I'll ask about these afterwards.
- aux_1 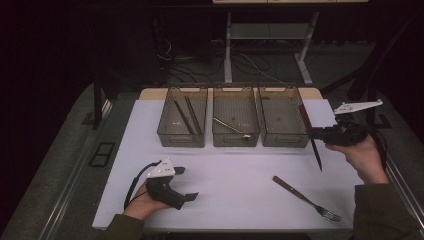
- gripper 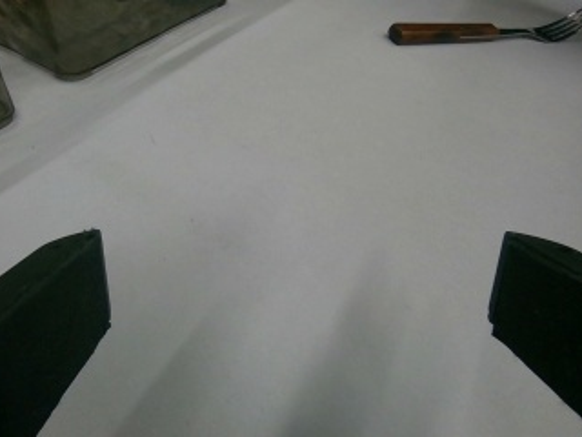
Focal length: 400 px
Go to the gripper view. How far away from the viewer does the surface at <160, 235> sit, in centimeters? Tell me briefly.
Around 15.0 cm.

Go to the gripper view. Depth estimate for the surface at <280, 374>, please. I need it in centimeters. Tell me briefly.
That's 12.8 cm.

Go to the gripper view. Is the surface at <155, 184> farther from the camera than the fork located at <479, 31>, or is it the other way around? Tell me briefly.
The more distant is the fork located at <479, 31>.

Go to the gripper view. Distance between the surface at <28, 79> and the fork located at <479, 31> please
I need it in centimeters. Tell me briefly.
Just about 31.8 cm.

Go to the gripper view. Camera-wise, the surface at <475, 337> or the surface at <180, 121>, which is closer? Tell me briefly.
Looks like the surface at <475, 337>.

